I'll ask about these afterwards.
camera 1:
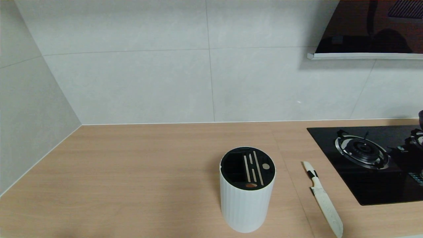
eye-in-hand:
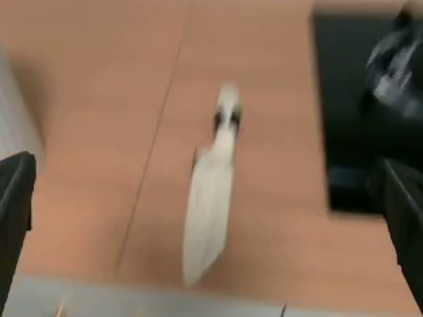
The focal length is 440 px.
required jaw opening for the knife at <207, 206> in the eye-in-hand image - 0.044 meters.
